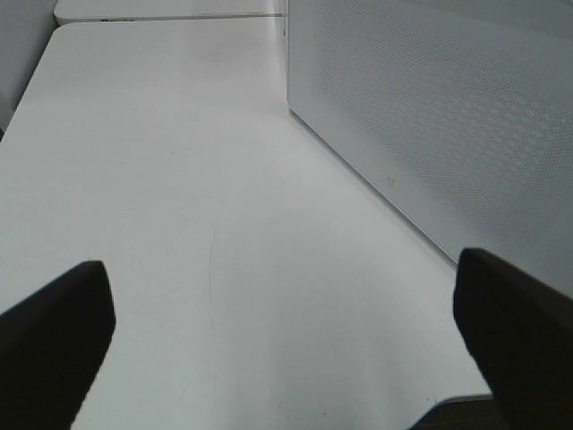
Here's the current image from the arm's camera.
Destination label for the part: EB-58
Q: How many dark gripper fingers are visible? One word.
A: Two
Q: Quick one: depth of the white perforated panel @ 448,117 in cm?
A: The z-distance from the camera to the white perforated panel @ 448,117 is 33.1 centimetres.
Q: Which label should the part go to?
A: EB-58
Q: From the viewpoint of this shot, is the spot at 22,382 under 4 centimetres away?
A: Nope
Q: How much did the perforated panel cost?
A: Can't tell from the photo.
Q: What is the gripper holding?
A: Nothing.
